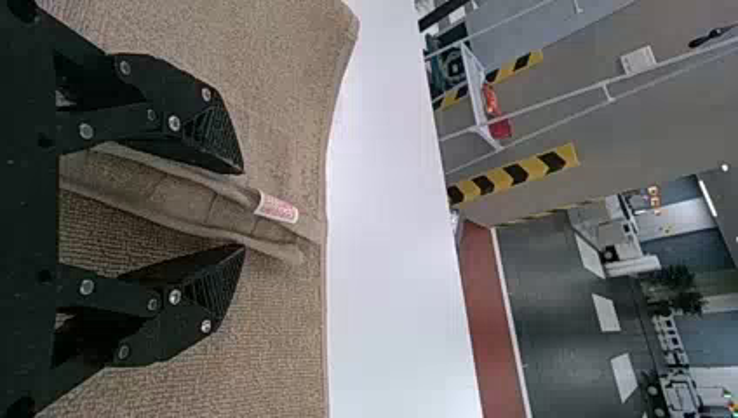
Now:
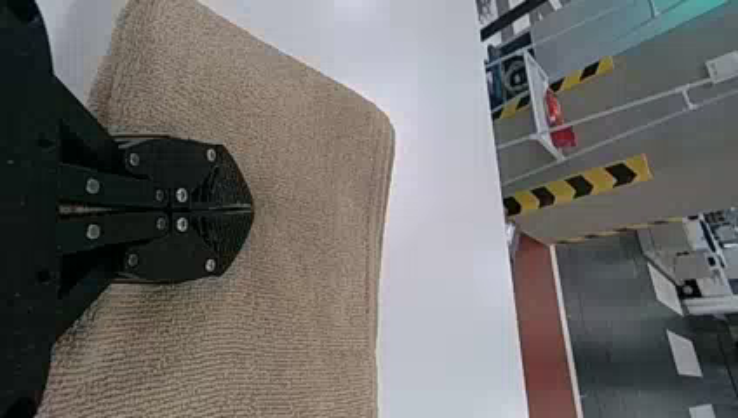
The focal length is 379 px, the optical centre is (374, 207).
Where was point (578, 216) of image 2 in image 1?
[516, 201]
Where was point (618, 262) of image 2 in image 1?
[551, 236]
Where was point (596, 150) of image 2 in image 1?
[529, 140]
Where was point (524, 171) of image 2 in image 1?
[465, 161]
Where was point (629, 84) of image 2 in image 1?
[557, 76]
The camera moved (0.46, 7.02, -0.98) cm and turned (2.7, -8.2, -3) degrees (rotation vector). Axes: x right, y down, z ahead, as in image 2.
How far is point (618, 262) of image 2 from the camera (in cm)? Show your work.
In image 1: (551, 236)
Lens distortion: small
With the camera's turn undone = (551, 236) rotated by (-2.7, 8.2, 3) degrees = (621, 269)
Disparity in y = 269 - 262 = 7 px, too small to triangulate
Depth by eye: about 387.1 cm
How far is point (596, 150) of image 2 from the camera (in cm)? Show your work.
In image 1: (529, 140)
Lens distortion: small
With the camera's turn undone = (529, 140) rotated by (-2.7, 8.2, 3) degrees = (598, 164)
Disparity in y = 164 - 150 = 14 px
Pixels from centre = 164 - 207 = -43 px
Depth = (focal length * move down - pixels from centre * move ahead) / disparity = (379 * 7.02 - (-43) * (-0.98)) / 14 = (2660.58 - 42.14) / 14 = 2618.44 / 14 = 187.0 cm
